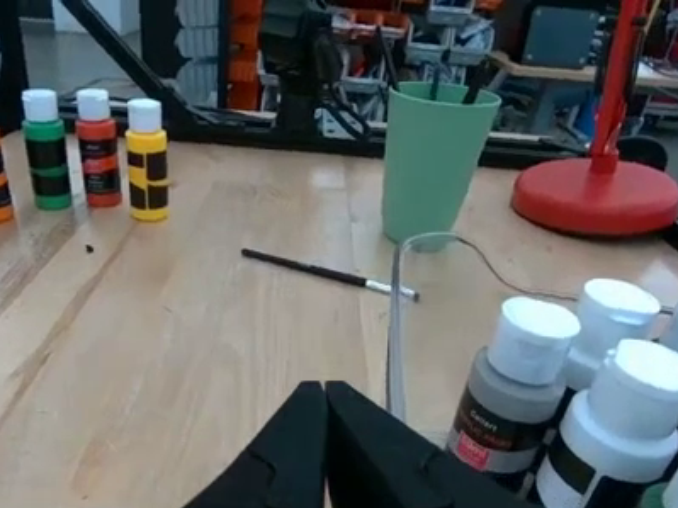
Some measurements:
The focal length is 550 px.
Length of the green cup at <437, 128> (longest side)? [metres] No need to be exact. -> Maybe 0.12 m.
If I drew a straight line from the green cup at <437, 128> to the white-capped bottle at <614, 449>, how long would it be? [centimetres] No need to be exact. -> Just about 30 cm.
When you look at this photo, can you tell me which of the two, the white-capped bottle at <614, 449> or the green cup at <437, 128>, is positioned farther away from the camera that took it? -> The green cup lies farther out.
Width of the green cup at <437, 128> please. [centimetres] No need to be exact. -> Around 7 cm across.
